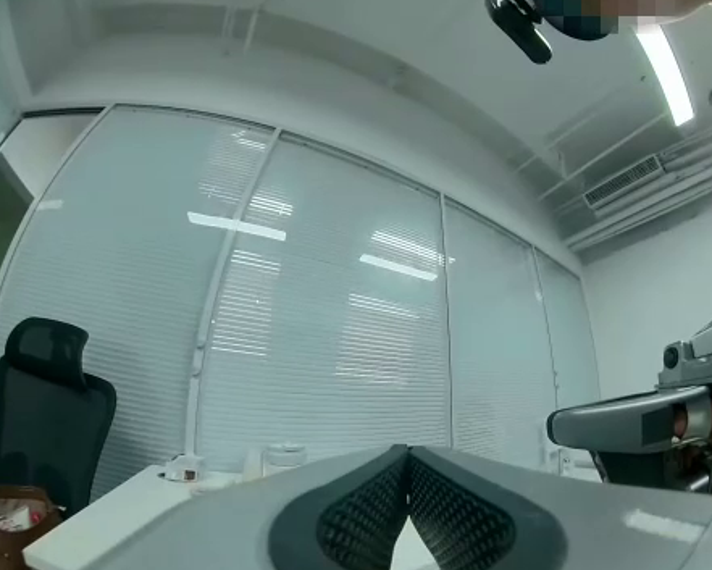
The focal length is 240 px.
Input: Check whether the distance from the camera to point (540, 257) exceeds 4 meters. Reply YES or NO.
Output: NO
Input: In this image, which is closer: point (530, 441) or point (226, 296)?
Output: Point (226, 296)
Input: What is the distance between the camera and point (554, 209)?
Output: 2.46 meters
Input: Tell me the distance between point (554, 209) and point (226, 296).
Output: 3.49 meters
